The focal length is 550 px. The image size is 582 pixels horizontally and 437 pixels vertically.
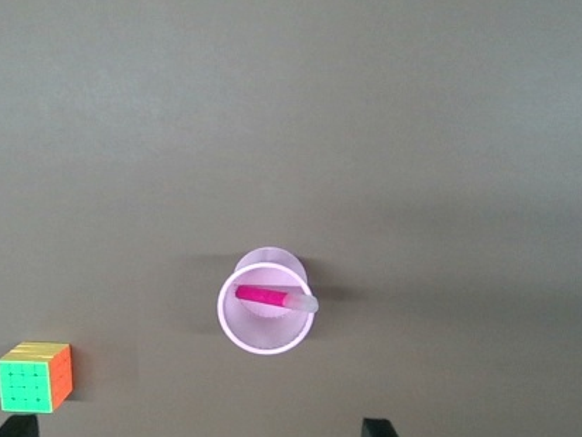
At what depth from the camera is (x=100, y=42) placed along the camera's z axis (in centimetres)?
57.0

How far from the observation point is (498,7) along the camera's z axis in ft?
1.85

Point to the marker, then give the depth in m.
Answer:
(267, 296), 0.545 m

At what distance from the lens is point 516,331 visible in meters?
0.61

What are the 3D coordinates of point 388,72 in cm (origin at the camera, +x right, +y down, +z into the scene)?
(9.7, -14.7, 57.4)

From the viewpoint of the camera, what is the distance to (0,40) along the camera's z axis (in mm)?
570

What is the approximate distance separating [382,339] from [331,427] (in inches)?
4.75

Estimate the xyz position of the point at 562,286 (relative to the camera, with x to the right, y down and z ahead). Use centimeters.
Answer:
(28.4, 7.3, 60.0)

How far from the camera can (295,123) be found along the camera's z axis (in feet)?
1.91

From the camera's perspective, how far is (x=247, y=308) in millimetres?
598

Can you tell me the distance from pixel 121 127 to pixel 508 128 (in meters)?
0.40

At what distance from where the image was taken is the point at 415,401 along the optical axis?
0.62 meters

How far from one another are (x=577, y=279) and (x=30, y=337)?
0.61m

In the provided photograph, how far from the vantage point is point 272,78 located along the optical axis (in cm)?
57.5

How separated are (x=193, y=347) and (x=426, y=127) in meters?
0.35

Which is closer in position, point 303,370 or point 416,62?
point 416,62
